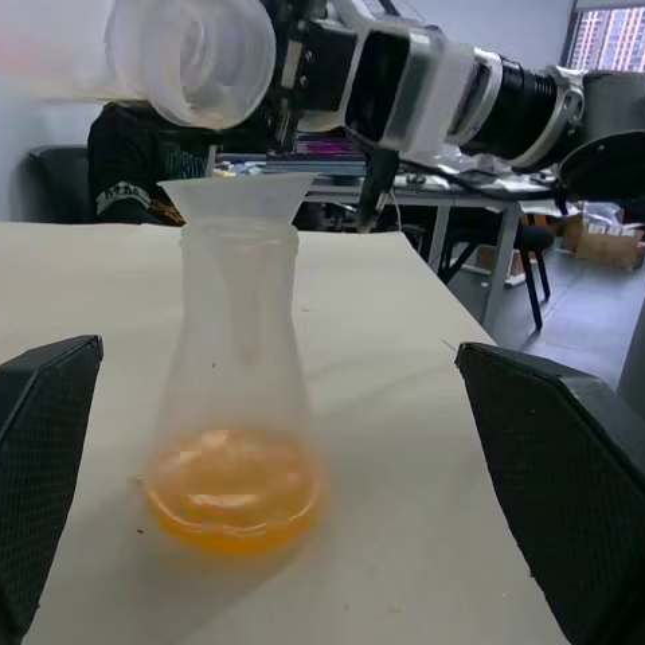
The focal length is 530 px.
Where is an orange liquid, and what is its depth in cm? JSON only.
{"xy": [198, 493], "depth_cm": 23.6}
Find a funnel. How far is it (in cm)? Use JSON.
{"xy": [276, 198], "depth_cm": 18.0}
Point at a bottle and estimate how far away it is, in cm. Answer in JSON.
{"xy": [188, 57], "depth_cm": 19.1}
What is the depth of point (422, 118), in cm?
21.6
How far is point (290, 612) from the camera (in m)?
0.19
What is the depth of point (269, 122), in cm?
22.3
